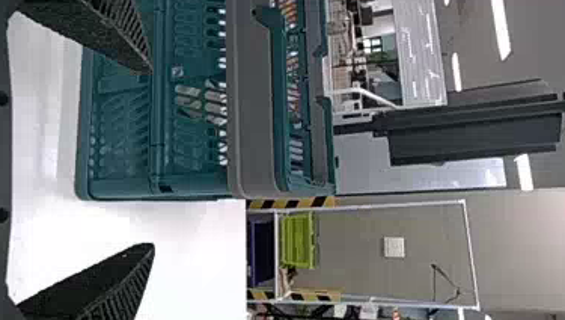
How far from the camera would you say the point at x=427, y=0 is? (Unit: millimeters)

1609

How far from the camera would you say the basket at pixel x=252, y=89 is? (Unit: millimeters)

312

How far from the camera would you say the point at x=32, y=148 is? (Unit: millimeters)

320

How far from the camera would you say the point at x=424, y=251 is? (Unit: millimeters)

2073

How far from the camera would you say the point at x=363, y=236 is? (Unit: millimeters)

2201

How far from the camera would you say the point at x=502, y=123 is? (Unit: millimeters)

1413

